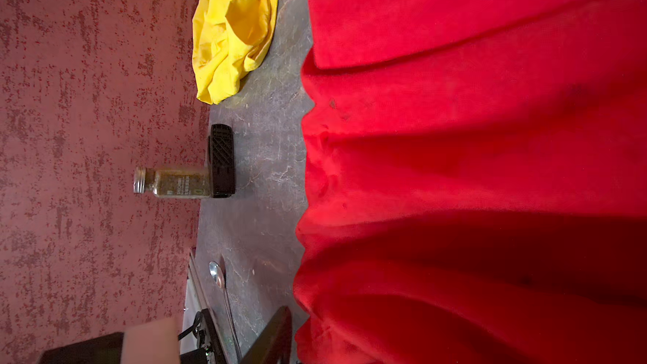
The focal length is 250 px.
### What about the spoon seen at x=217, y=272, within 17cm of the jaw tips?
no

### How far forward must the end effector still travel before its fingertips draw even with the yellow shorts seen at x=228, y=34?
254mm

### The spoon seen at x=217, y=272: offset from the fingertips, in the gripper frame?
left by 202mm, down by 210mm, forward by 228mm

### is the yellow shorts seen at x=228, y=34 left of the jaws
yes

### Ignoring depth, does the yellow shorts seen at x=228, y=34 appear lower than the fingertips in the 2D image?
no

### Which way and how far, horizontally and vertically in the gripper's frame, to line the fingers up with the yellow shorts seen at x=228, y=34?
left by 129mm, up by 99mm

